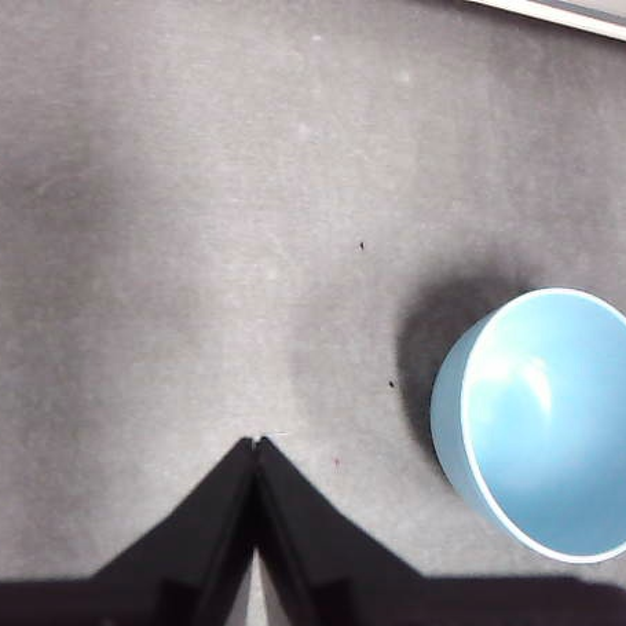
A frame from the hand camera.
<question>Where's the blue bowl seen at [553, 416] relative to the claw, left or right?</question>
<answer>right</answer>
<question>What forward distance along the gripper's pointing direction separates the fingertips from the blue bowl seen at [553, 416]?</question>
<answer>7.0 inches</answer>
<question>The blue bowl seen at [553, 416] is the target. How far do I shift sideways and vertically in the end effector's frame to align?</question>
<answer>6.2 inches to the right, 3.4 inches down</answer>
